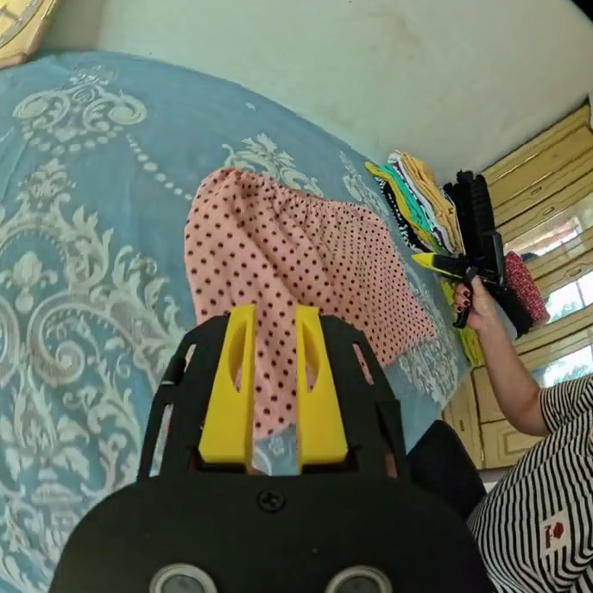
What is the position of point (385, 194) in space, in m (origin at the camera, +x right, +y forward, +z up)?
(0.457, 1.146, 0.519)

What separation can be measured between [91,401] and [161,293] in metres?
0.163

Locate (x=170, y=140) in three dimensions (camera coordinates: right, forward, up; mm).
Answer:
(-252, 407, 335)

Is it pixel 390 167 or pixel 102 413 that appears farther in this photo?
pixel 390 167

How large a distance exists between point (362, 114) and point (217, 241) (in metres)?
1.172

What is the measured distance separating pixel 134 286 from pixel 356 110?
4.149ft

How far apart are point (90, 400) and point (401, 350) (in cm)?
64.8

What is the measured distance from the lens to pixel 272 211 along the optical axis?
1.434 feet

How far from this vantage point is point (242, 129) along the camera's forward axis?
582 mm

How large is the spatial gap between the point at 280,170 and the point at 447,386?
2.962ft

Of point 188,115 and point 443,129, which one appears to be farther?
point 443,129

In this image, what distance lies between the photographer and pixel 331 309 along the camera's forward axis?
17.89 inches

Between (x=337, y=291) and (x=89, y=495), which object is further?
(x=337, y=291)

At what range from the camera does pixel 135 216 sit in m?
0.303

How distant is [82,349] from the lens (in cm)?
19.7

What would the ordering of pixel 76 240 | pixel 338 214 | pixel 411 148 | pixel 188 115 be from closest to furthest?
pixel 76 240 → pixel 188 115 → pixel 338 214 → pixel 411 148

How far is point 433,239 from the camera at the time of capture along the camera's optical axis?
1.065 m

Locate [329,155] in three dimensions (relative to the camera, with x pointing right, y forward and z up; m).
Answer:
(0.141, 0.892, 0.566)

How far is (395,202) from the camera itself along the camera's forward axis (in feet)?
3.625

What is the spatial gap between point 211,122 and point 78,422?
2.231 feet

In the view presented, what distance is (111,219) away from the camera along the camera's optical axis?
0.910 ft

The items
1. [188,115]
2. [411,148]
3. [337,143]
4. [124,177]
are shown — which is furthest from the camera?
[411,148]

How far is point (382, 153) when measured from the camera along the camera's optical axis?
51.23 inches
